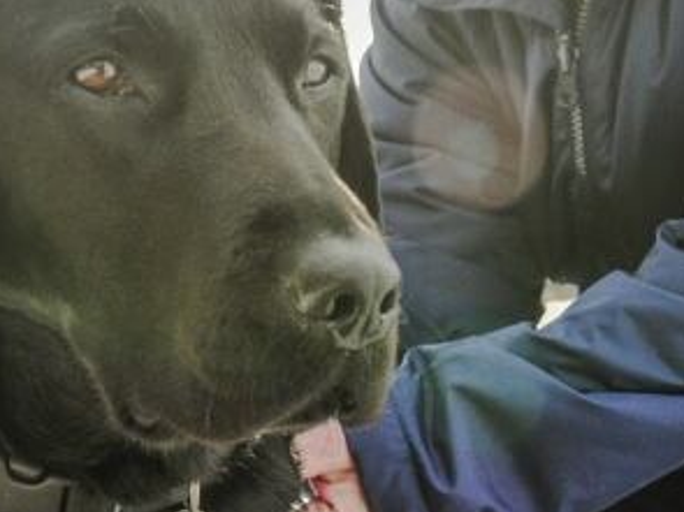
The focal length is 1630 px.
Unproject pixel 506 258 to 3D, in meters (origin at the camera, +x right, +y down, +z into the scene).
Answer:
(0.20, 0.00, 1.99)

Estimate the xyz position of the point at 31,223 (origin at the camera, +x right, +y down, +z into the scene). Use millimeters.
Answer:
(-243, -25, 1313)

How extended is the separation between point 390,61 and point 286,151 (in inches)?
32.0

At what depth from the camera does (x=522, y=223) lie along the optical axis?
1.99 meters

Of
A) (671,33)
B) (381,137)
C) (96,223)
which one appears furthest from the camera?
(381,137)

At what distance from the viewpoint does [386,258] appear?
1.23m

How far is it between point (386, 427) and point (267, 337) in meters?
0.25

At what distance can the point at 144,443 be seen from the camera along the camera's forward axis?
136cm

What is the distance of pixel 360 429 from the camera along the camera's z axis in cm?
143

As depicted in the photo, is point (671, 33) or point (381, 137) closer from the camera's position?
point (671, 33)

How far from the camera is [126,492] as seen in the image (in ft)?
4.49

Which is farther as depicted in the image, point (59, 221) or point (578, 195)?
point (578, 195)

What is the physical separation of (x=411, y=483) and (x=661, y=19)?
0.59 metres

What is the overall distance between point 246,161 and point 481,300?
28.6 inches

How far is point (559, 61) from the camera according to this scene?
1.83 m

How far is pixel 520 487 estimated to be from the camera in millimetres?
1458

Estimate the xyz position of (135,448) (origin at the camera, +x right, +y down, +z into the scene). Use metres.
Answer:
(-0.17, 0.16, 1.37)

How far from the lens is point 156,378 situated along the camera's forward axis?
129cm

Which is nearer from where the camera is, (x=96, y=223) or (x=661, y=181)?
(x=96, y=223)

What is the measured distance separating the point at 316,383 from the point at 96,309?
19cm

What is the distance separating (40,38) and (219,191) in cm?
18

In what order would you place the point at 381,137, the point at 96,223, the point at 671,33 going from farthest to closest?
the point at 381,137 > the point at 671,33 > the point at 96,223

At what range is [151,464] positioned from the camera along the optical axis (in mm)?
1386
